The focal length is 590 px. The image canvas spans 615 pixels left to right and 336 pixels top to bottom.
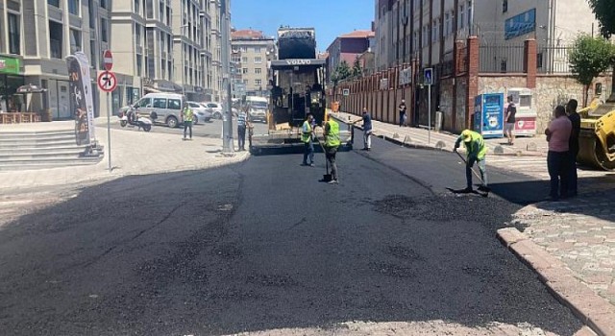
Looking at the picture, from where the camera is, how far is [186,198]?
473 inches

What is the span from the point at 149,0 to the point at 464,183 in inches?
2377

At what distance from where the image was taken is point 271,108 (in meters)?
22.5

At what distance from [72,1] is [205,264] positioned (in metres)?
44.7

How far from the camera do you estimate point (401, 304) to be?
18.3ft

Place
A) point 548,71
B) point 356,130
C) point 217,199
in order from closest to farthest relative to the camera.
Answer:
point 217,199
point 548,71
point 356,130

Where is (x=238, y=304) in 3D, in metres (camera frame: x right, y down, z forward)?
(-0.65, 1.30, 5.62)

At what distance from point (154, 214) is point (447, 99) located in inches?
933

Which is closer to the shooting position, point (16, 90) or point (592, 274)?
point (592, 274)

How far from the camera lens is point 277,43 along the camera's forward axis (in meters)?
23.5

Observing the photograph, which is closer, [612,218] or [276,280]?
[276,280]

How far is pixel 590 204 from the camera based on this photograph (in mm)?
10078

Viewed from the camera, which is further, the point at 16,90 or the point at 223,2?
the point at 16,90

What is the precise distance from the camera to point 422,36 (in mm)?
46156

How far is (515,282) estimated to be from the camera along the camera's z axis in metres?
6.26

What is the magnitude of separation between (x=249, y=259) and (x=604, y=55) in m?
22.6

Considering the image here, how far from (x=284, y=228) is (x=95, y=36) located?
48585 mm

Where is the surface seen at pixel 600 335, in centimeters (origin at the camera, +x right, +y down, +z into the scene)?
(236, 135, 479)

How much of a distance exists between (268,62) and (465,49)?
1043 centimetres

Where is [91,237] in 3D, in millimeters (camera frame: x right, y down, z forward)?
(-3162, 1021, 8688)

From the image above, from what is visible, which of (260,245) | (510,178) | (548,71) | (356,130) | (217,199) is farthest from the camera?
(356,130)

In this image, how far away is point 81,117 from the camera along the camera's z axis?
2094 centimetres

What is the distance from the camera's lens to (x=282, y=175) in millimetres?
15281
